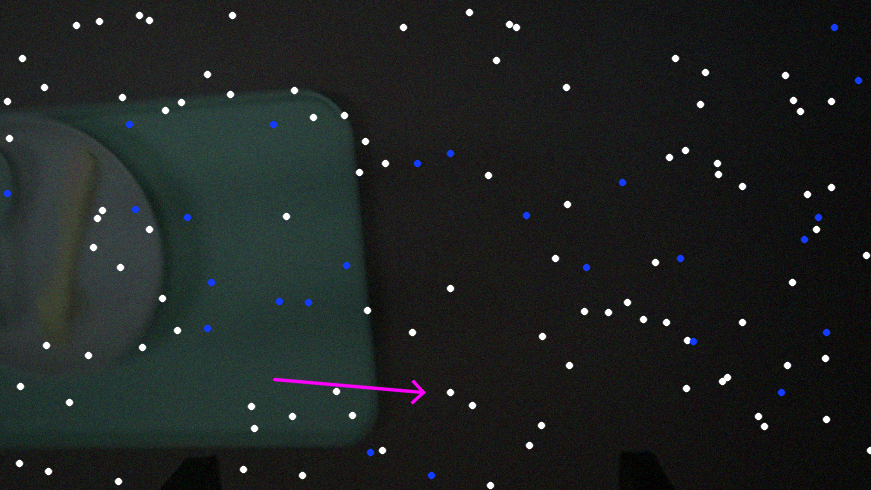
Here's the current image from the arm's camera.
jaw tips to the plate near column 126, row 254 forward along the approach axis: 0.352 m
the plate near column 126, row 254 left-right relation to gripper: left
